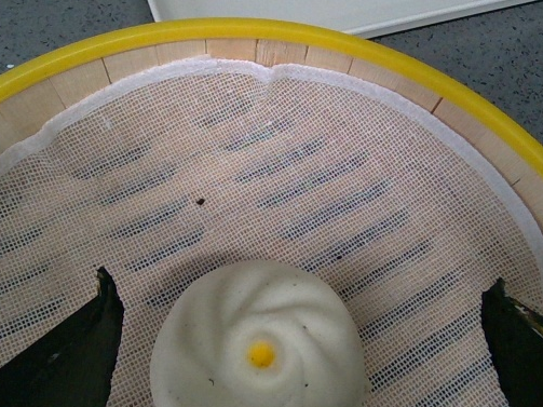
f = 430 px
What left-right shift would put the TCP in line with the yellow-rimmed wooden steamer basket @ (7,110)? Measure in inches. left 3.3 inches
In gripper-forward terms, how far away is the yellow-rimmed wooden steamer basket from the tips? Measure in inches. around 1.9 inches
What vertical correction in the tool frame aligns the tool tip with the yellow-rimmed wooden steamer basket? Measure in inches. up 1.3 inches
